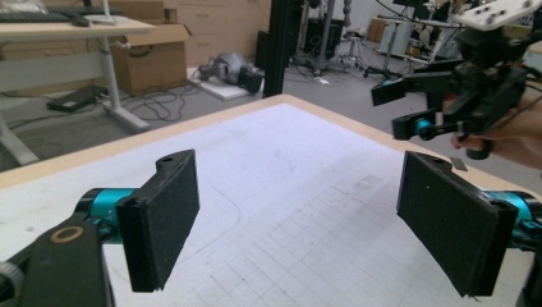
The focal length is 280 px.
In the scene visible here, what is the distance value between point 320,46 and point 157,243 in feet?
13.097

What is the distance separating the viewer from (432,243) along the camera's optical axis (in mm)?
83

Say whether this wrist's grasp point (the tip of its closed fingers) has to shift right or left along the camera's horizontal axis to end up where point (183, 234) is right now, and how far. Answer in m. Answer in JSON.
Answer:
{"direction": "left", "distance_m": 0.037}

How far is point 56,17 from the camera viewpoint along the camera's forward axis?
1.284m

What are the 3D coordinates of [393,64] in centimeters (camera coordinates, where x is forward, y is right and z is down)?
(389.9, 171.9, -125.6)

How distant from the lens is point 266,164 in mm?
438

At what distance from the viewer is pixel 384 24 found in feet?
13.298

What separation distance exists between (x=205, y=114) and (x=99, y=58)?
2.472ft

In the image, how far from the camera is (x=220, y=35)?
2.952 m

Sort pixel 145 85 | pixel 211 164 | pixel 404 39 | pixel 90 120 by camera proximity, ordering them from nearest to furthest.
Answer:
pixel 211 164
pixel 90 120
pixel 145 85
pixel 404 39

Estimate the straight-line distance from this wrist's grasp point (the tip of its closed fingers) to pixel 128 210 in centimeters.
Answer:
6.5

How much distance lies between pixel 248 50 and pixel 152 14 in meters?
1.199

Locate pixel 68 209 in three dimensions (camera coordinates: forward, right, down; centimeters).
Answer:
(31.9, -23.5, 6.4)

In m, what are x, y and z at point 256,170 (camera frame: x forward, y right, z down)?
(0.422, -0.023, 0.026)

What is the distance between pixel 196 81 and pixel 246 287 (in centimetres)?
258.4

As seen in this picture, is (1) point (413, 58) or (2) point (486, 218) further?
(1) point (413, 58)

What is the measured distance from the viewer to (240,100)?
94.21 inches

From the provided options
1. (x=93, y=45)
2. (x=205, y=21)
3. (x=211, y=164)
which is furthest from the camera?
(x=205, y=21)

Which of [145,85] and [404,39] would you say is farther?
[404,39]

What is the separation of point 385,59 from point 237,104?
2754 millimetres

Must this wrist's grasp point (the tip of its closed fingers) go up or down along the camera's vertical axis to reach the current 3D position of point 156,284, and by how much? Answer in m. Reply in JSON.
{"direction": "down", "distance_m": 0.026}

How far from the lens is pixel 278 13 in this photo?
54.17 inches

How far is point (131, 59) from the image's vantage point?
2.103 metres

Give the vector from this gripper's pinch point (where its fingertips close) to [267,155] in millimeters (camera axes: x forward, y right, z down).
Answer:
(350, -15, -4)

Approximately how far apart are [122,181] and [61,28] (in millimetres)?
1206

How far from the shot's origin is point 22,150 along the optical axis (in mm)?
1367

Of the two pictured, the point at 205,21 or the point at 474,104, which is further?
the point at 205,21
